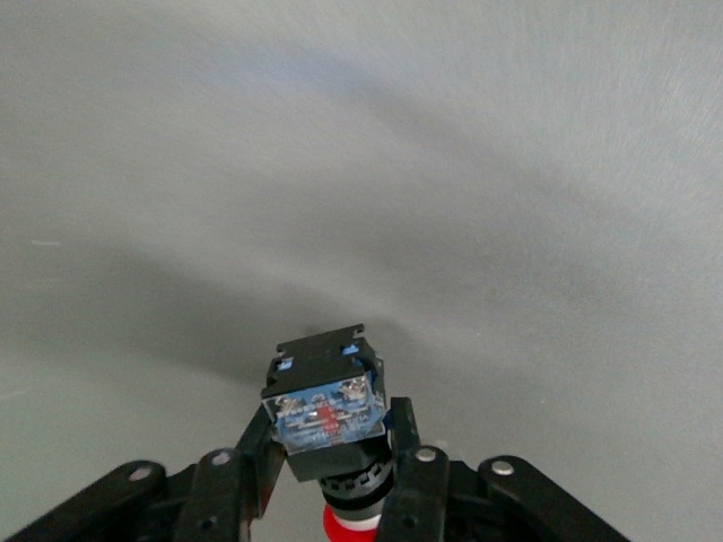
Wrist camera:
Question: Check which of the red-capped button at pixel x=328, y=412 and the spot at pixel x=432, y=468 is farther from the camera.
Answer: The red-capped button at pixel x=328, y=412

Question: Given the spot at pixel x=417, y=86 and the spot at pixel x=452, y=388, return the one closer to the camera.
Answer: The spot at pixel x=417, y=86

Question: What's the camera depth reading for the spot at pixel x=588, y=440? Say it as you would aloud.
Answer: Twenty centimetres

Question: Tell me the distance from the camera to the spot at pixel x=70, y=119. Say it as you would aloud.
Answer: Fifteen centimetres

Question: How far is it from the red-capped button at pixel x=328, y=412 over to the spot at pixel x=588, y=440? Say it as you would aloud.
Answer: Fourteen centimetres

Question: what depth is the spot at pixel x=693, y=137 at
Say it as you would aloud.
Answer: Fifteen centimetres

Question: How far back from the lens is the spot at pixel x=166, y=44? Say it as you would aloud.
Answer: Fourteen centimetres

